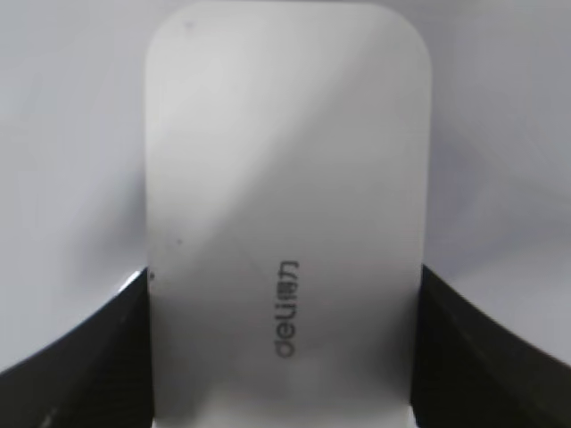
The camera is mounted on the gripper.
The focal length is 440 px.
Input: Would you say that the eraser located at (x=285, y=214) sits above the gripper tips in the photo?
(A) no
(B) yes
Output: B
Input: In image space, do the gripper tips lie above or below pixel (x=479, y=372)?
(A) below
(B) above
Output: B
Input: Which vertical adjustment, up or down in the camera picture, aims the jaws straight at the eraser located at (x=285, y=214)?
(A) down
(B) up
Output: B
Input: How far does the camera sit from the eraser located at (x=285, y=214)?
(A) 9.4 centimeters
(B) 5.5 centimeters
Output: A
